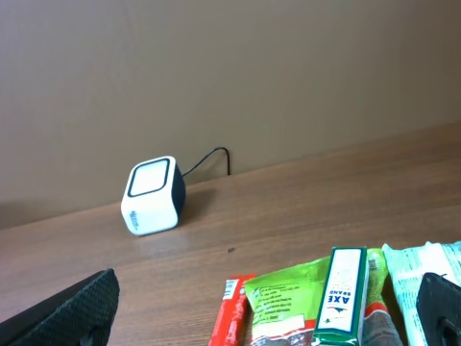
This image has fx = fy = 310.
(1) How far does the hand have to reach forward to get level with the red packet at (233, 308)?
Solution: 16.0 centimeters
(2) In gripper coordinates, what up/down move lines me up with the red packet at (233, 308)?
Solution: down: 18.7 centimeters
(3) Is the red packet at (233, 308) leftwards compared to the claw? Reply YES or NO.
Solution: YES
